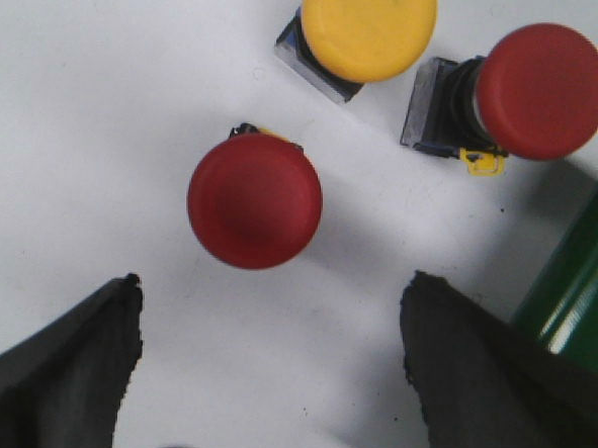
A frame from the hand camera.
* **jaw alignment to the red button at (538,79):** 7.6 cm right, 5.3 cm up
* **jaw tips to the red button at (538,79) forward along the gripper's axis:** 4.7 cm
